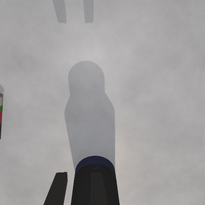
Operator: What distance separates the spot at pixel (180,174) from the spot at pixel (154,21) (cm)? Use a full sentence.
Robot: From the spot at pixel (180,174) to the spot at pixel (154,21) it is 17.5 cm.
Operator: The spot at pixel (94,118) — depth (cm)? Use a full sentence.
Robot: The range from the camera to the spot at pixel (94,118) is 22.9 cm.
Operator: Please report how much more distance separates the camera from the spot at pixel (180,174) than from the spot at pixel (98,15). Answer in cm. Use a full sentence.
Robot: The additional distance from the camera to the spot at pixel (180,174), beyond the spot at pixel (98,15), is 6.6 cm.
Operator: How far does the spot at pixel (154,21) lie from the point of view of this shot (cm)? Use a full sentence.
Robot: The spot at pixel (154,21) has a depth from the camera of 19.6 cm.
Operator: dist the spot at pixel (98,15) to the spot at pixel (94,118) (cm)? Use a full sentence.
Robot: Taking depth into account, the spot at pixel (98,15) and the spot at pixel (94,118) are 10.0 cm apart.
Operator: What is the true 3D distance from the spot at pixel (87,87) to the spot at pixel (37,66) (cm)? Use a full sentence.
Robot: The actual distance between the spot at pixel (87,87) and the spot at pixel (37,66) is close to 5.2 cm.
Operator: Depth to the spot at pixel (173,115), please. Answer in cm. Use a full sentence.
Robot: In camera coordinates, the spot at pixel (173,115) has a depth of 23.1 cm.
